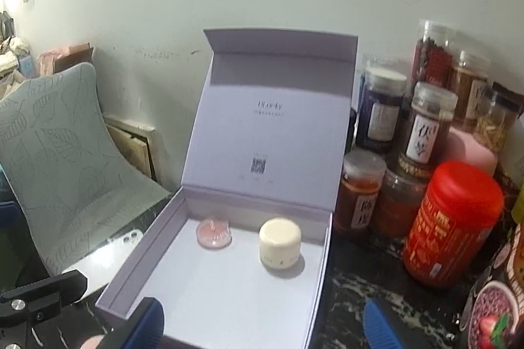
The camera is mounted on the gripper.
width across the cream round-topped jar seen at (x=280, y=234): 5.1 cm
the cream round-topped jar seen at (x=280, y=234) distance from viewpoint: 37.0 cm
